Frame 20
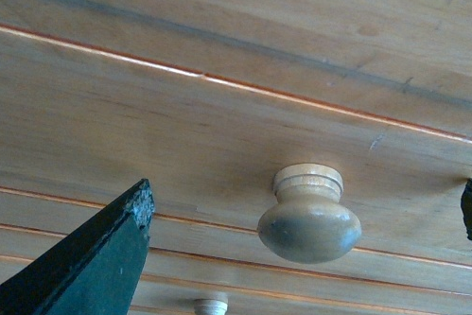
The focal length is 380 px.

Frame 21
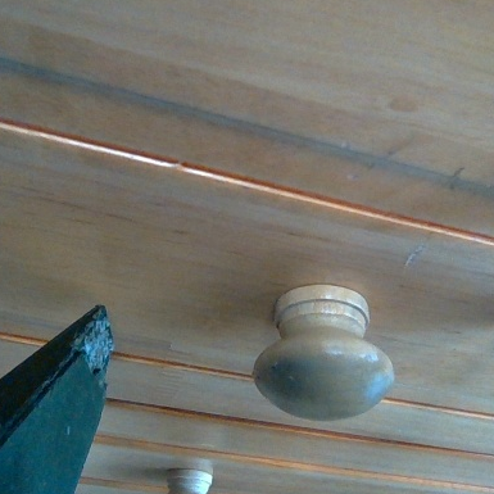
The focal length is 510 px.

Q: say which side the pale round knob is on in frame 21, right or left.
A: right
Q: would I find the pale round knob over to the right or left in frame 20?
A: right
